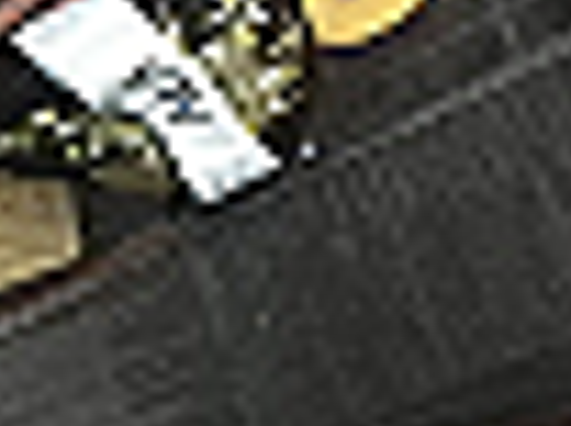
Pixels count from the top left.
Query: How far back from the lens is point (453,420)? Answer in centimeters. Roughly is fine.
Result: 87cm
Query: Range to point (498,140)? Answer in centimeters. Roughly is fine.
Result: 90cm
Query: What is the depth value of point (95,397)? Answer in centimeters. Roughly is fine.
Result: 102cm
